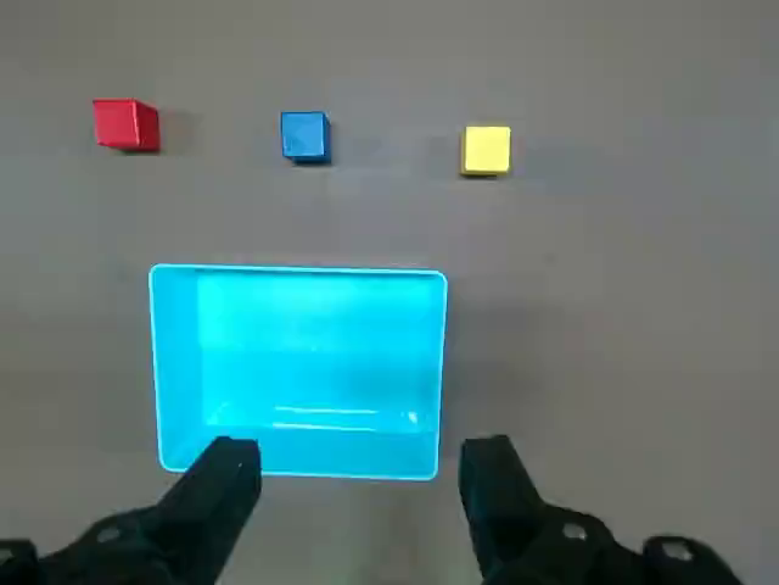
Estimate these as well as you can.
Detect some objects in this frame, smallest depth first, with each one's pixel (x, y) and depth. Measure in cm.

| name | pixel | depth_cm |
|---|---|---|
| blue cube | [304, 135] | 52.5 |
| red cube | [124, 124] | 52.7 |
| yellow cube | [486, 150] | 52.7 |
| blue plastic bin | [331, 372] | 61.9 |

